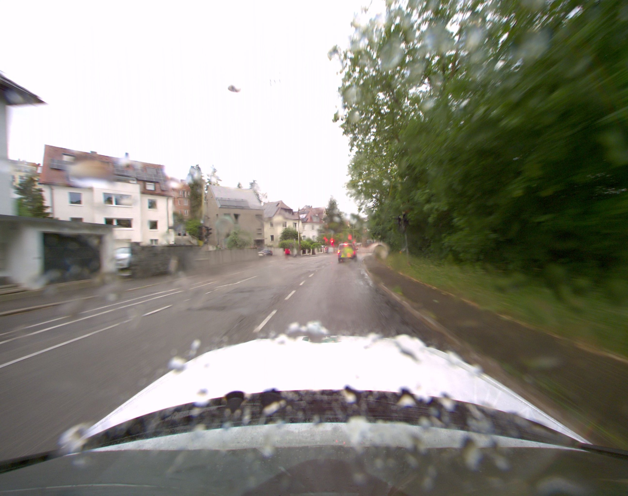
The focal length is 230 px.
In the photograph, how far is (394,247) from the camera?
21412 mm

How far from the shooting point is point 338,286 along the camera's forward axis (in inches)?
358

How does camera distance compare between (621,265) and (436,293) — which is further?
(436,293)

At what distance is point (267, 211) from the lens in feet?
181

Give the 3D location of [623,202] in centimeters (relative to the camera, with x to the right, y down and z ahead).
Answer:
(255, -36, 197)

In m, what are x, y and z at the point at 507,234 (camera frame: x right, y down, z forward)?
(6.13, -0.37, 7.59)

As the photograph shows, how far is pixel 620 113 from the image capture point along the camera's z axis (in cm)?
129

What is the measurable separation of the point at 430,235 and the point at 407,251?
11.0 ft

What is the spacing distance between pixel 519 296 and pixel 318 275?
29.3 ft

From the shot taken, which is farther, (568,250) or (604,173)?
(568,250)

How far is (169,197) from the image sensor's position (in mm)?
35358

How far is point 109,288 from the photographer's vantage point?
382 inches

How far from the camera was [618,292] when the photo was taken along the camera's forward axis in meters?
3.72

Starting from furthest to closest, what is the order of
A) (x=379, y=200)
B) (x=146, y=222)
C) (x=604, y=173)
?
(x=146, y=222) → (x=379, y=200) → (x=604, y=173)

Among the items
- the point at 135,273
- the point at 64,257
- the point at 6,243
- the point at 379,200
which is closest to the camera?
the point at 6,243

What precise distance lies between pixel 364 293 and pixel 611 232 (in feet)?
17.5

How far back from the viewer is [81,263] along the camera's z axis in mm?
11091

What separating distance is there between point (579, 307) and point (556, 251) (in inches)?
210

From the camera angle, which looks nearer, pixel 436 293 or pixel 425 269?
pixel 436 293

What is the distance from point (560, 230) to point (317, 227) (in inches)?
2635

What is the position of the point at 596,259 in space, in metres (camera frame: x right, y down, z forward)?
(5.96, 0.28, 5.04)

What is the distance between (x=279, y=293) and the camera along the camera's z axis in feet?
26.6

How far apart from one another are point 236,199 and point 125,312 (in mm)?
38685
